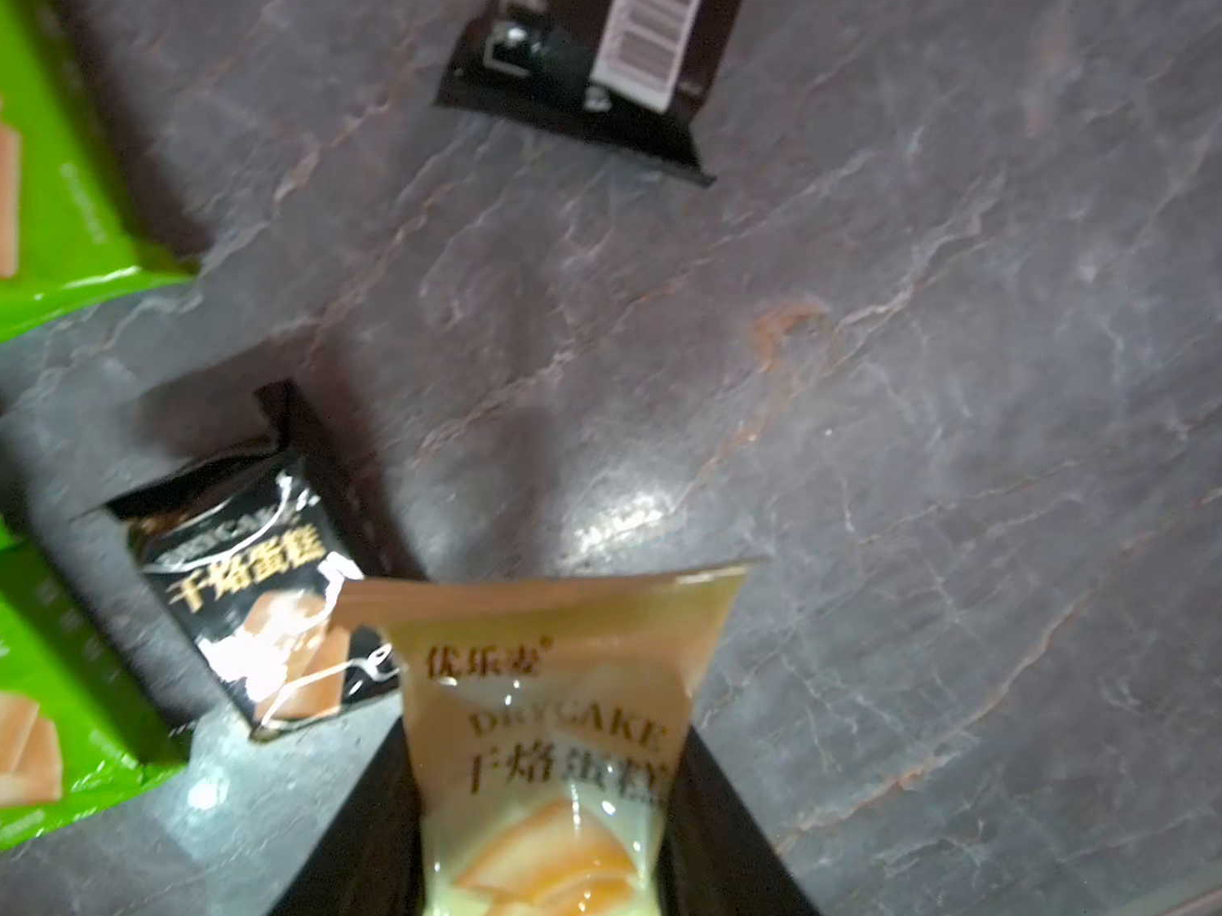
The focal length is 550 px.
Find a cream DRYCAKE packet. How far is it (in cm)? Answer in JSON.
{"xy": [553, 674], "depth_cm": 7.5}
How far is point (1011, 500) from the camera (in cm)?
15.4
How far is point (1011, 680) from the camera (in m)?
0.17
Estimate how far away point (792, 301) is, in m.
0.13
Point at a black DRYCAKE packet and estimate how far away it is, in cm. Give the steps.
Location: (248, 531)
Edge pixels: (210, 458), (341, 709)
Span in pixels = √((341 - 210)² + (709 - 458)²) = 283 px
Real span ≈ 6.1 cm
Distance = focal length × real span / span in pixels = 550 × 6.1 / 283 = 11.9 cm
